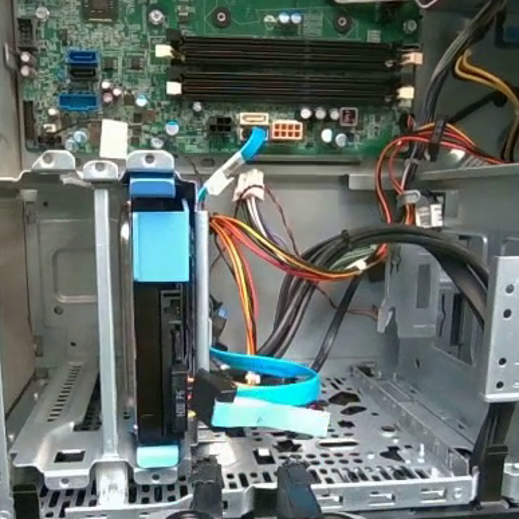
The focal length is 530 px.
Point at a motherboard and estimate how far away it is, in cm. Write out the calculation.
Pixel: (192, 55)
Opposite edges: (18, 63), (408, 63)
Span in the image = 408 − 18 = 390 px
Real span ≈ 23.5 cm
Distance from the camera = focal length × real span ÷ span in the image = 530 × 23.5 ÷ 390 = 31.9 cm
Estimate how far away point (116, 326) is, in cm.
21.2
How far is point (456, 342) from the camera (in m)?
0.322
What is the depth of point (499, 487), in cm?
22.0
